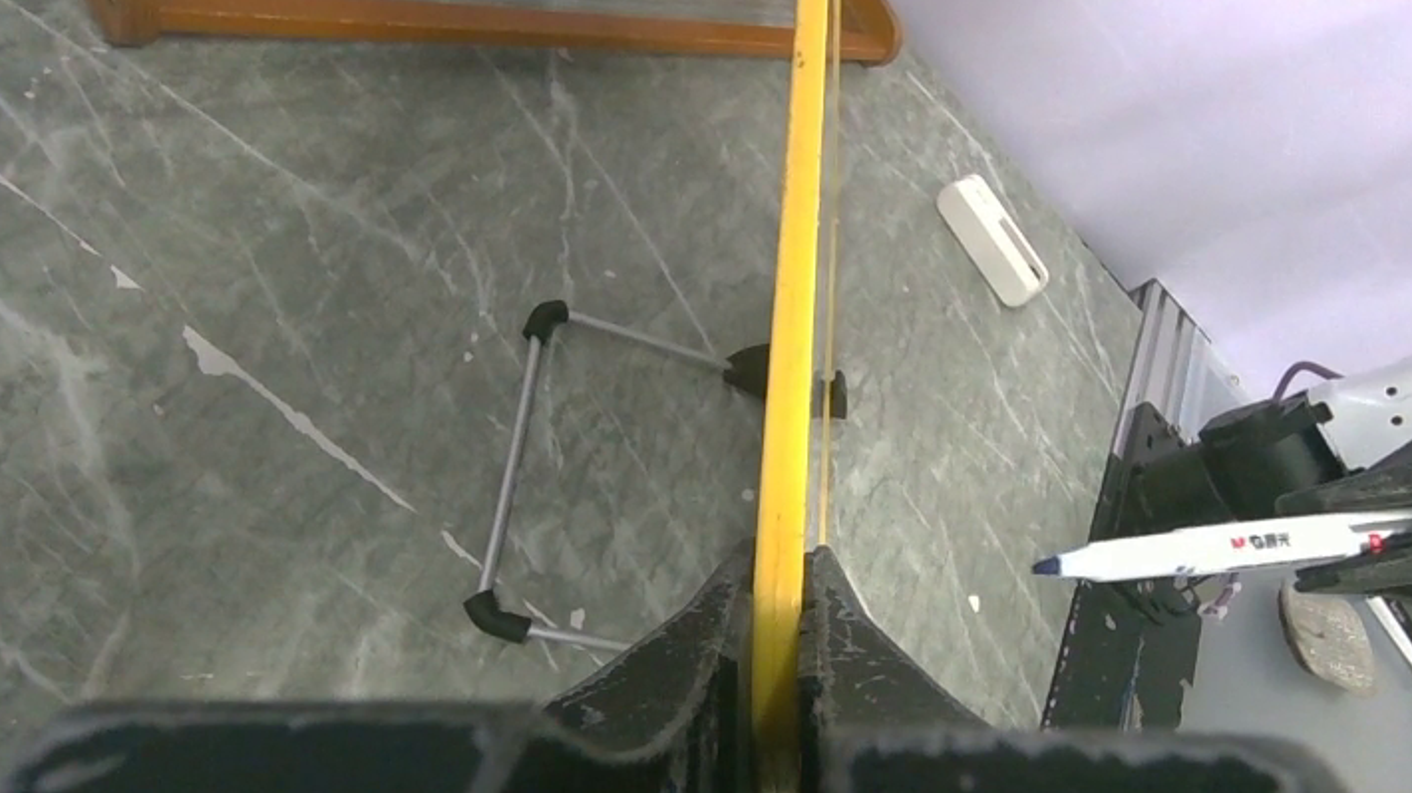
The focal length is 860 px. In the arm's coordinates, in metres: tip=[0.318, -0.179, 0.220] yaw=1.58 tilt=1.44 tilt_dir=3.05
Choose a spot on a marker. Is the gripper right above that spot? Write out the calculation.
Marker: pixel (1279, 543)
Where the gripper would land: (444, 750)
Gap right in the picture ~ 0.097 m
Gap up in the picture ~ 0.016 m
Picture right, in the arm's axes = (cos(yaw), sin(yaw)) = (cos(1.58), sin(1.58)) = (-0.009, 1.000)
Picture up, in the arm's axes = (-sin(yaw), cos(yaw)) = (-1.000, -0.009)
Move = gap right * picture right + gap up * picture up = 0.097 * (-0.009, 1.000) + 0.016 * (-1.000, -0.009) = (-0.017, 0.097) m
Goal = tip + move = (0.318, -0.179) + (-0.017, 0.097) = (0.301, -0.082) m
Distance to move = sqrt((-0.017)**2 + 0.097**2) = 0.098 m
Lined up (within 0.02 m)? 0.098 >= 0.02, so no
